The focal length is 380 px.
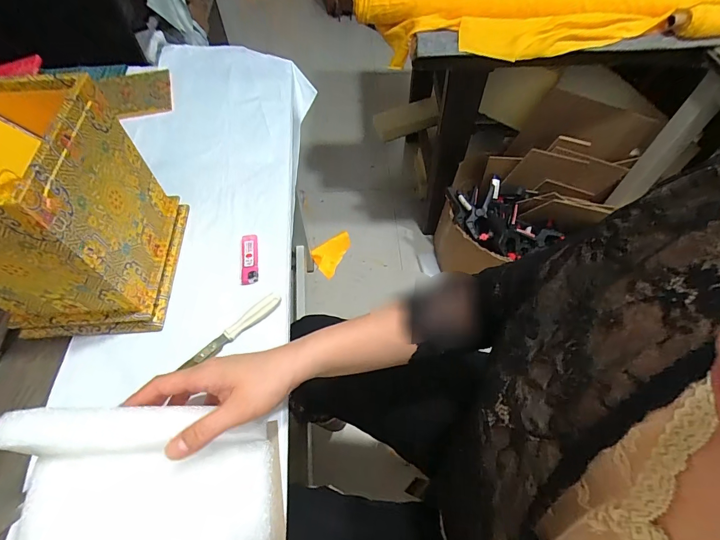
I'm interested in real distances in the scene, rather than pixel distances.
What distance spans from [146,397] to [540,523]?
0.320 meters

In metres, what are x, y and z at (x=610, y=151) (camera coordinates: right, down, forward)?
(0.717, -0.339, 1.078)

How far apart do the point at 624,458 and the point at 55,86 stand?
1.823 ft

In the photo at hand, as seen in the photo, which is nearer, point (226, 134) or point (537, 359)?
point (537, 359)

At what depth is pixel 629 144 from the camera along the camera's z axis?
107.2 cm

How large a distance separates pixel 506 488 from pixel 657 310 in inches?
6.05

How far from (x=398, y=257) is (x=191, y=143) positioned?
0.864 meters

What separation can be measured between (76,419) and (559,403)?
1.155 ft

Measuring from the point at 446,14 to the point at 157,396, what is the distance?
2.811 ft

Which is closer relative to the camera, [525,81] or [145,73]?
[145,73]

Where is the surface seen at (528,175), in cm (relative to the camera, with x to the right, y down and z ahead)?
(47.7, -26.7, 106.5)

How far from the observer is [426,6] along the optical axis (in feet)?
2.665

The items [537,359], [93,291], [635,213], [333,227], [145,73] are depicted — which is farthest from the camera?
[333,227]

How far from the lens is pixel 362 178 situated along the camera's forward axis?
1690 mm

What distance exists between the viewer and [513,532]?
9.62 inches

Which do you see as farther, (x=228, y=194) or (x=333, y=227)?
(x=333, y=227)

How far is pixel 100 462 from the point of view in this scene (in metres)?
0.312

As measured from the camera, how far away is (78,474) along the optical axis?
0.300m

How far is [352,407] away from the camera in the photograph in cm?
53.7

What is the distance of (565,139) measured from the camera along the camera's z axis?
95.0 cm

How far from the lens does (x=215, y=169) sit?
606 millimetres

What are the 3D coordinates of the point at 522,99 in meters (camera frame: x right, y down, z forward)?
(0.463, -0.486, 1.074)

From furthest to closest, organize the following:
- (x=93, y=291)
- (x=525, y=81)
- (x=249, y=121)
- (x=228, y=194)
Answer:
(x=525, y=81), (x=249, y=121), (x=228, y=194), (x=93, y=291)
